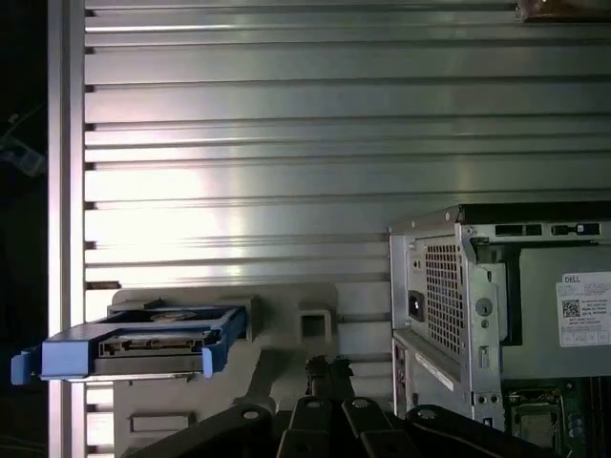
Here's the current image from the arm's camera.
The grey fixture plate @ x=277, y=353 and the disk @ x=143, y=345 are 169 mm apart.
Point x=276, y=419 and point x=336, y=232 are 271 mm apart.
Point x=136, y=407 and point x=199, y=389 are 62 mm apart.
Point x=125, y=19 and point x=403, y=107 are 296 mm apart.
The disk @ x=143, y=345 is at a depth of 215 mm.
